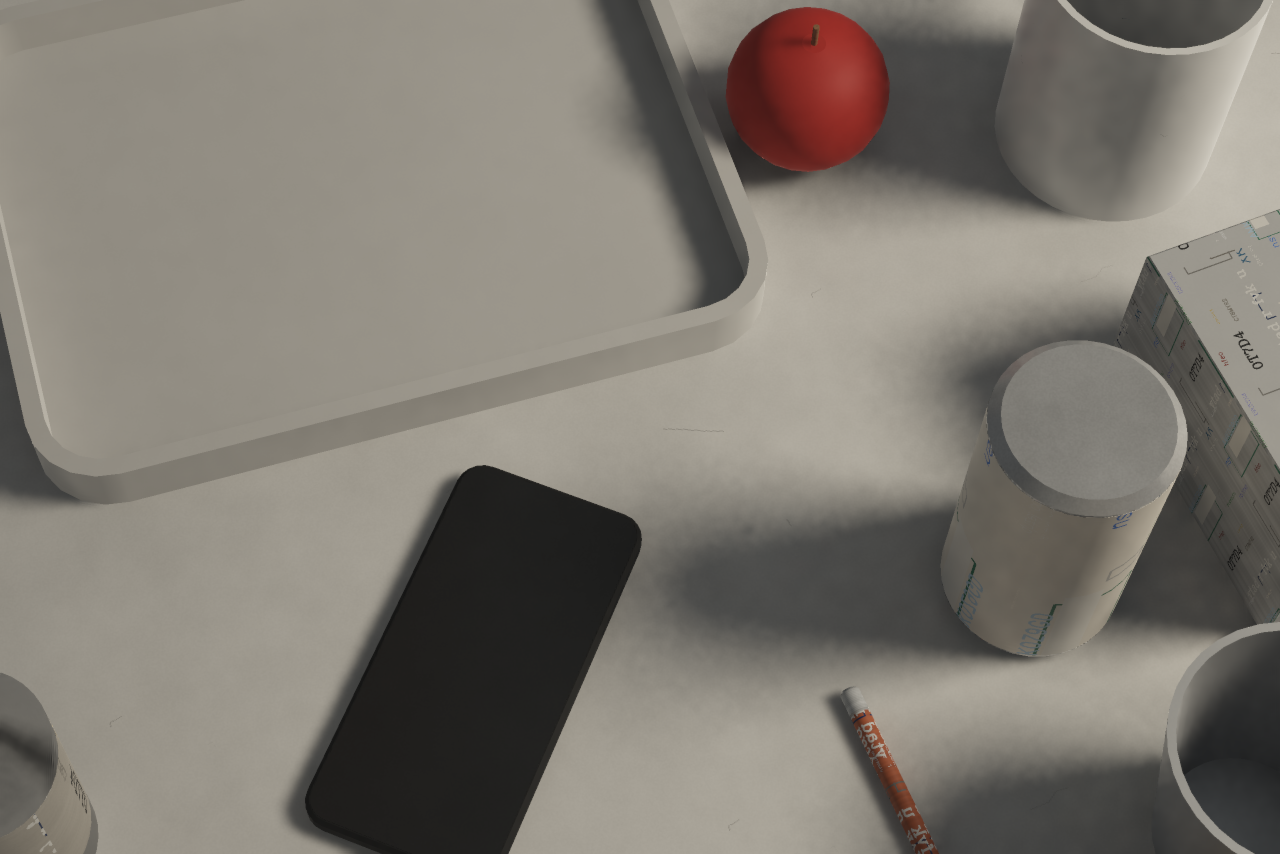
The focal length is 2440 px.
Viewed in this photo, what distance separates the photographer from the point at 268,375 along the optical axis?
934mm

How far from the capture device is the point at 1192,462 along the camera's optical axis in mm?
902

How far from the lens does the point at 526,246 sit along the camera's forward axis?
3.165ft

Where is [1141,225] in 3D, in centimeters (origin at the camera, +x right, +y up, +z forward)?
(20.2, 8.1, 98.1)

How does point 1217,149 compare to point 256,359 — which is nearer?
point 256,359

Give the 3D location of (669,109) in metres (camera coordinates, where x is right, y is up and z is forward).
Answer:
(0.012, 0.130, 0.998)

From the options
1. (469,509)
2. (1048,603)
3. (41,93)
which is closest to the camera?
(1048,603)

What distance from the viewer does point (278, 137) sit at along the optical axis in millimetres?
987

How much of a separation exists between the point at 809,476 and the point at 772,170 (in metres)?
0.140

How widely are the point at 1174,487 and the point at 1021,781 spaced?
13.6 centimetres

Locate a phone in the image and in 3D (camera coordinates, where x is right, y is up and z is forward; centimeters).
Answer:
(475, 670), at (-5.9, -8.7, 87.2)

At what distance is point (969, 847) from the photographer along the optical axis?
0.854 meters

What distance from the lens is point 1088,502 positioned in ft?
2.570

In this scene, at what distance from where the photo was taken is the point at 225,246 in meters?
0.961

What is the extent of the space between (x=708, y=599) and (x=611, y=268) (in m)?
0.146

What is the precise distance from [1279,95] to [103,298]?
48.7 centimetres

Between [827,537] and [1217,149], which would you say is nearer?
[827,537]

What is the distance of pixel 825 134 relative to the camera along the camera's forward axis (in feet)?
3.108
